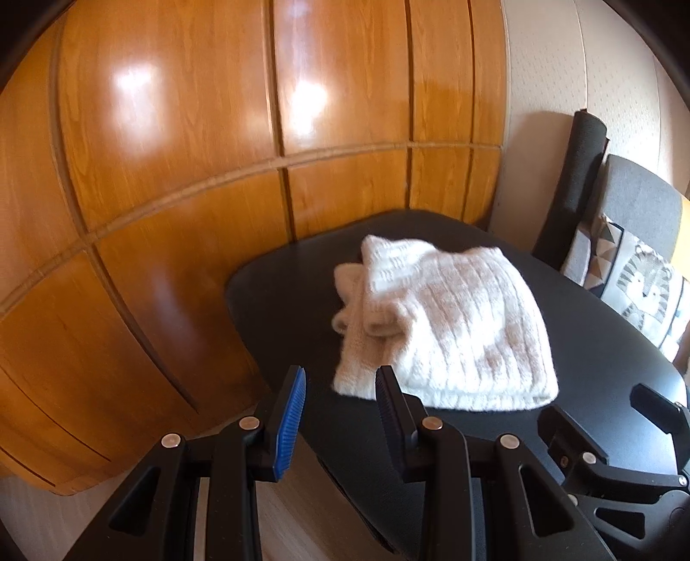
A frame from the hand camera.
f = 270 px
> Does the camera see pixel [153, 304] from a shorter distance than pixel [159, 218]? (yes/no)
No
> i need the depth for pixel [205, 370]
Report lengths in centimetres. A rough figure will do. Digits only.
51
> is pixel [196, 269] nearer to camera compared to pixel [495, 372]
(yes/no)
No
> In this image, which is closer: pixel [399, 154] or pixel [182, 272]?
pixel [182, 272]
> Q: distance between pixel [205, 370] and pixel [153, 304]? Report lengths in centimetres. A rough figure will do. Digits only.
21
